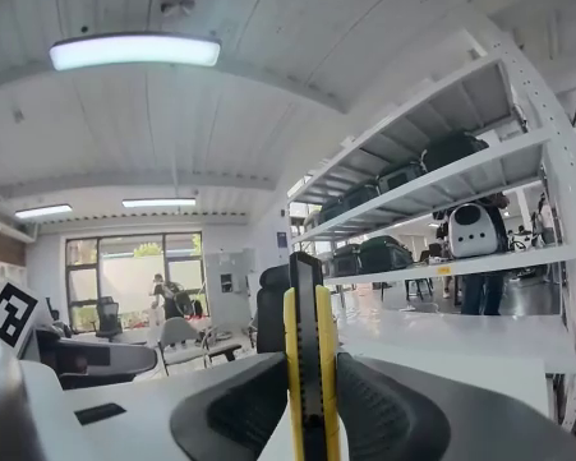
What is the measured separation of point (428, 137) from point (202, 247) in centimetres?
553.2

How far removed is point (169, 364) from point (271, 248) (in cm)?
456.9

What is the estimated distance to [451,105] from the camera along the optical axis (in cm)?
83.7

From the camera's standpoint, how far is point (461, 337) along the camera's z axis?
70.2cm

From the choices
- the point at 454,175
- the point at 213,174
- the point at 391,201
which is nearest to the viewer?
the point at 454,175

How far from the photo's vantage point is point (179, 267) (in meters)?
5.173

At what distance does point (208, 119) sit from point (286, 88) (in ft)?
3.533

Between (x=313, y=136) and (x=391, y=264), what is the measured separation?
2.300 meters

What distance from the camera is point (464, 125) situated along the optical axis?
3.196 feet

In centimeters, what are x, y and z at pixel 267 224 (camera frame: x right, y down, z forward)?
(-65.7, -20.9, 628.6)

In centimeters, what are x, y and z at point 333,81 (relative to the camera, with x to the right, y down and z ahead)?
(45.7, -167.6, 190.0)

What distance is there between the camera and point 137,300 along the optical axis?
430.8 cm

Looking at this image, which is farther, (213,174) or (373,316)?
(213,174)

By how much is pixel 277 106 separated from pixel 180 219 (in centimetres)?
424.9

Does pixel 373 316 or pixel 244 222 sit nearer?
pixel 373 316

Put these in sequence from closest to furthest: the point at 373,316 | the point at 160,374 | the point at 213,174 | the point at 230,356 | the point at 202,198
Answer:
the point at 230,356 < the point at 373,316 < the point at 160,374 < the point at 213,174 < the point at 202,198

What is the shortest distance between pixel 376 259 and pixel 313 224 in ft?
2.742

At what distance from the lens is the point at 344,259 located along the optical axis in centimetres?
156.0

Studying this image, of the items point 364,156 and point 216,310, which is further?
point 216,310

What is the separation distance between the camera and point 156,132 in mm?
2296

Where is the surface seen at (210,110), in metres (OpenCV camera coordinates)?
(-0.946, -1.451, 2.165)

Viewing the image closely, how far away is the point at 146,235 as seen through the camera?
4940 millimetres

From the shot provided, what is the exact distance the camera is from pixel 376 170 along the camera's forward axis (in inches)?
64.39
